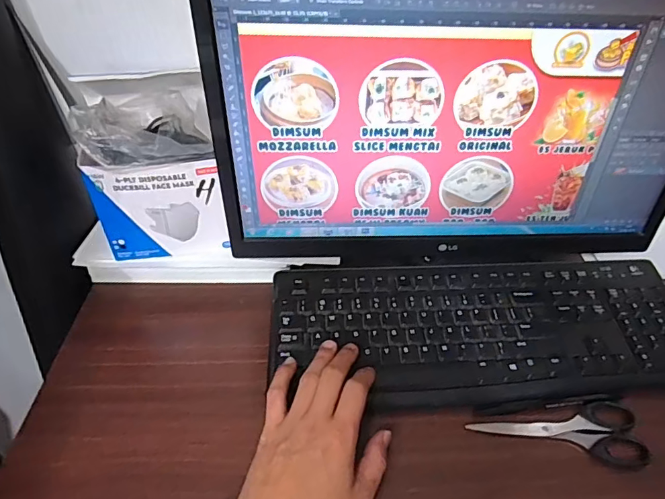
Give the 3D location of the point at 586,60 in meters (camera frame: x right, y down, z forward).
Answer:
(0.204, -0.152, 0.347)

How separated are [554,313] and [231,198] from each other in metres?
0.35

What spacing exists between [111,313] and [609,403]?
0.52 metres

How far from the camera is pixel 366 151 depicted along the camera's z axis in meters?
0.40

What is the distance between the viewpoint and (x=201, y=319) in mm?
517

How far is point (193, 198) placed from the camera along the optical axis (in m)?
0.46

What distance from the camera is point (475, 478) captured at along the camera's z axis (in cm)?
39.3

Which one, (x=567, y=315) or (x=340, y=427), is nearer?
(x=340, y=427)

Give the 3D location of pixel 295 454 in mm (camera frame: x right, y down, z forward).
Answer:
(-27, 153, 360)

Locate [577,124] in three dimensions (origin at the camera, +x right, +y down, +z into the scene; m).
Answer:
(0.216, -0.111, 0.385)

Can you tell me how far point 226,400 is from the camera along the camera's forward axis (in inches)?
17.67

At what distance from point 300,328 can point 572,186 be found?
0.988 ft

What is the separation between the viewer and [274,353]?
458 millimetres

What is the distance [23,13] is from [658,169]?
2.024 ft

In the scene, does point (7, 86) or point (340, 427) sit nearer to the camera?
point (340, 427)

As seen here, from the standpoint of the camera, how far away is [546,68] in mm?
352

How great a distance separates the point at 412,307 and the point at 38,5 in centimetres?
46.1

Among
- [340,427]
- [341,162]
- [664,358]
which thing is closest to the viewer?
[340,427]

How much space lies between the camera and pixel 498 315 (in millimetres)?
480

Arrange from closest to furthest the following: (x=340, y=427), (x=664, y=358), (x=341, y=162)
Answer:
(x=340, y=427) < (x=341, y=162) < (x=664, y=358)

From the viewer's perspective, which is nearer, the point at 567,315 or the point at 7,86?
the point at 7,86

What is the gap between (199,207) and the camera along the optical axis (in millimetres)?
471

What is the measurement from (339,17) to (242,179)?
0.17 metres
